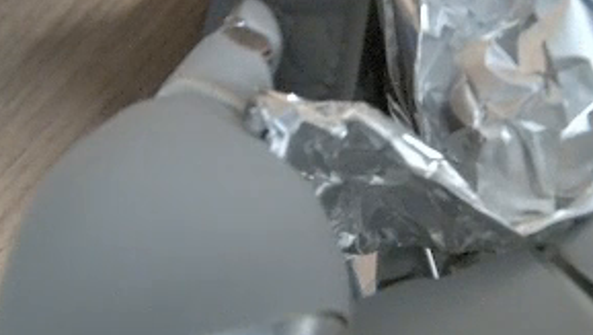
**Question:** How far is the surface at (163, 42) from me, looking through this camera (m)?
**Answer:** 0.157 metres

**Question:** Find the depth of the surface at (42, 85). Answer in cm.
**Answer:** 14.1 centimetres

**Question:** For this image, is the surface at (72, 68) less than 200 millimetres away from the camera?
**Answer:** yes

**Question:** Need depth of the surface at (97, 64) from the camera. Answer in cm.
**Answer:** 14.7 centimetres

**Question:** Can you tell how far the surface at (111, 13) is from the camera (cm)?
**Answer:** 13.9 centimetres

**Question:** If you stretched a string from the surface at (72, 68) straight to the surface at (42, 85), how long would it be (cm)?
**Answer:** 0.9 centimetres

